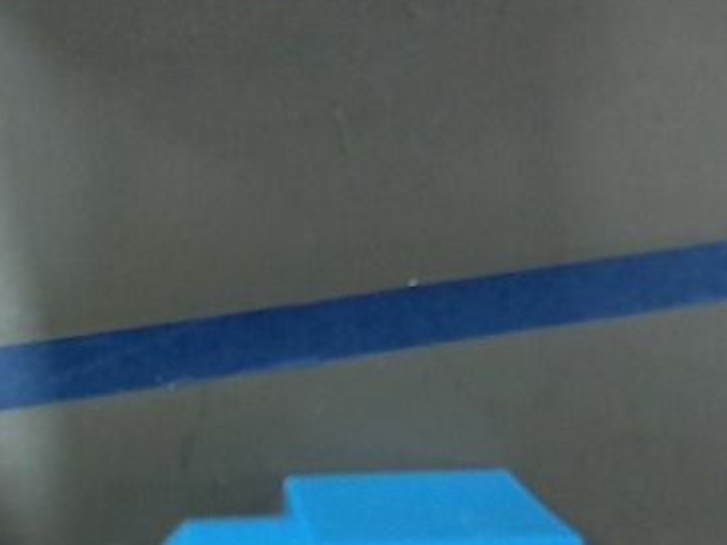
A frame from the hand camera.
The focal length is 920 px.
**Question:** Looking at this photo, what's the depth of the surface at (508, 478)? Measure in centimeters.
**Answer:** Looks like 14.7 cm.

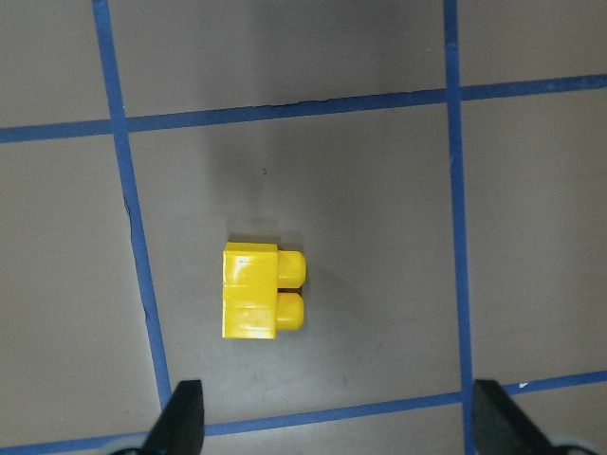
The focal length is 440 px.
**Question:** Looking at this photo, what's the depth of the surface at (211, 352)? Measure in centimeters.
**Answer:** Looks like 33.9 cm.

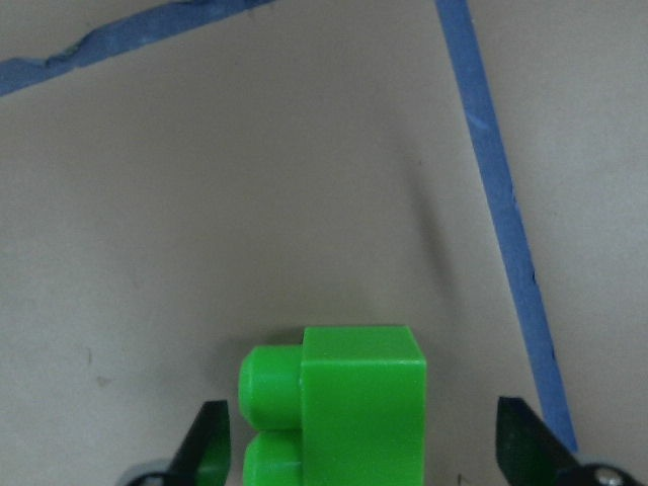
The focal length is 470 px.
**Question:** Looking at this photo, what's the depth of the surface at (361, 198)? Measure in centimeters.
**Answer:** Looks like 16.4 cm.

